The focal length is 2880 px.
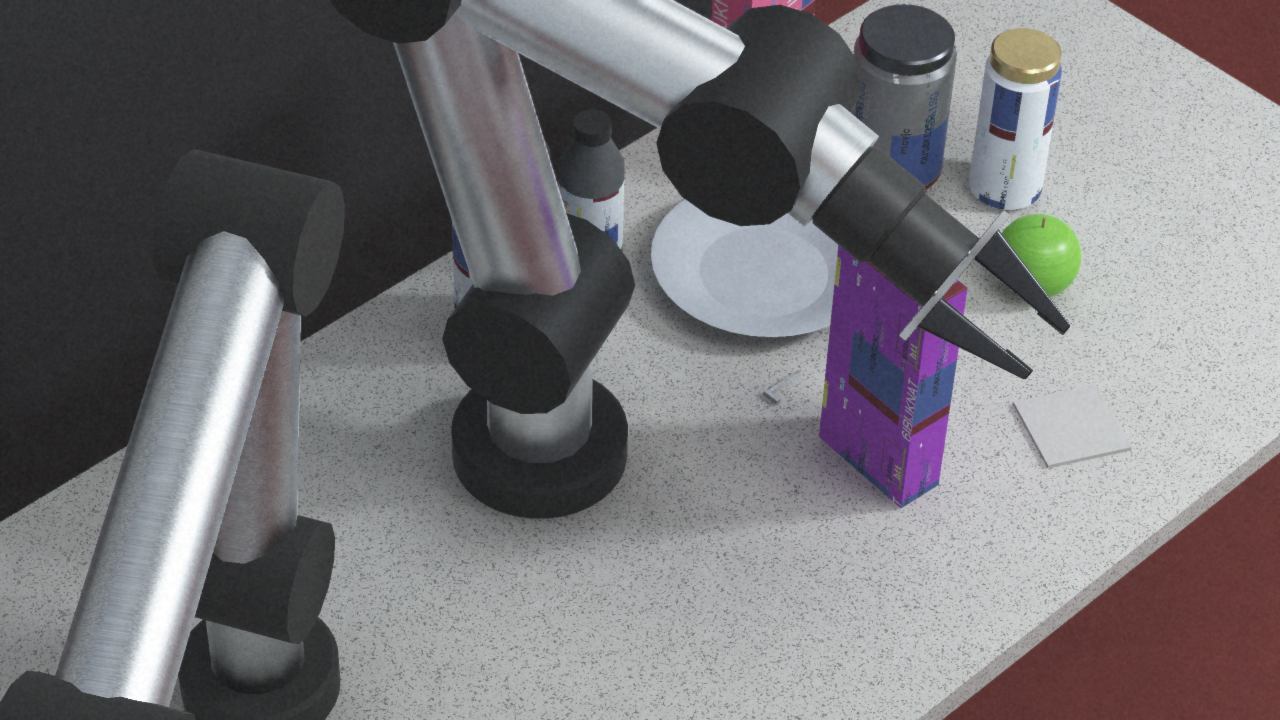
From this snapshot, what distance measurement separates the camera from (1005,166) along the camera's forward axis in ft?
7.80

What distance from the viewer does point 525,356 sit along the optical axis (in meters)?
2.05

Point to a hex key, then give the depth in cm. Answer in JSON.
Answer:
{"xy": [779, 386], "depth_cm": 226.4}

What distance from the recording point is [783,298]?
2333 millimetres

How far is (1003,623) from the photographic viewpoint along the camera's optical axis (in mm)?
2106

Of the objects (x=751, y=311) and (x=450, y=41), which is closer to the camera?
(x=450, y=41)

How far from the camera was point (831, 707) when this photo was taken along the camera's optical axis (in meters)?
2.05

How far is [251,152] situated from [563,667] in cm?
75.8

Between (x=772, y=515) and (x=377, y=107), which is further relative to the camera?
(x=377, y=107)

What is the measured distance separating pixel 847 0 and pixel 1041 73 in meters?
1.36

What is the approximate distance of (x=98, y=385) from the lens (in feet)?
8.72

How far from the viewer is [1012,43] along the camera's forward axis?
2.33 meters

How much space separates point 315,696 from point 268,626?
0.10 meters

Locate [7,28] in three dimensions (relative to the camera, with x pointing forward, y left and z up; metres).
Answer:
(2.330, 0.512, 0.268)

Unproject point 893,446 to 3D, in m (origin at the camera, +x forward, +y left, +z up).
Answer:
(2.150, -0.189, -0.065)

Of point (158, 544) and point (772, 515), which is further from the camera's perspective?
point (772, 515)

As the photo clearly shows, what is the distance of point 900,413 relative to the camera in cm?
212.1

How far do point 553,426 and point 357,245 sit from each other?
0.74m

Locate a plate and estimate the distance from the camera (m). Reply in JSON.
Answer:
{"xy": [746, 272], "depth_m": 2.353}
